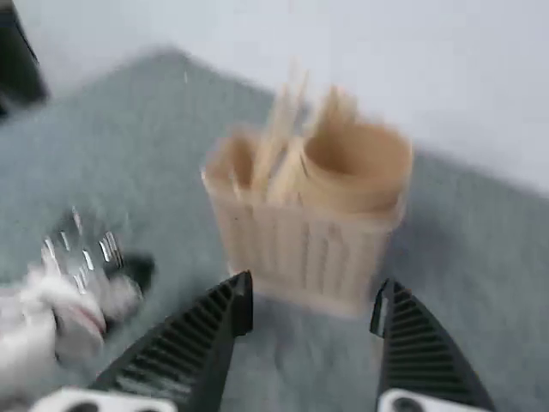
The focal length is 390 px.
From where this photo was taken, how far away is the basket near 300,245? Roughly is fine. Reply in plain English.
About 35 cm from the camera.
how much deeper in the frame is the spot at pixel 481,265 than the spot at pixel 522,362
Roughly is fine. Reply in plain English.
I'd say 7 cm.
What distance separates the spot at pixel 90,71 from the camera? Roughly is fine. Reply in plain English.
Close to 98 cm.
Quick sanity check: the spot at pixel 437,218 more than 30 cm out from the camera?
yep
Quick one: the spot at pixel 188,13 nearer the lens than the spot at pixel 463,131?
nope
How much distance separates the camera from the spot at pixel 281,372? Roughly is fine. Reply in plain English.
Depth: 34 cm.
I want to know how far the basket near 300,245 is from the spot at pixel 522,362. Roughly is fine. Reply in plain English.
About 21 cm apart.
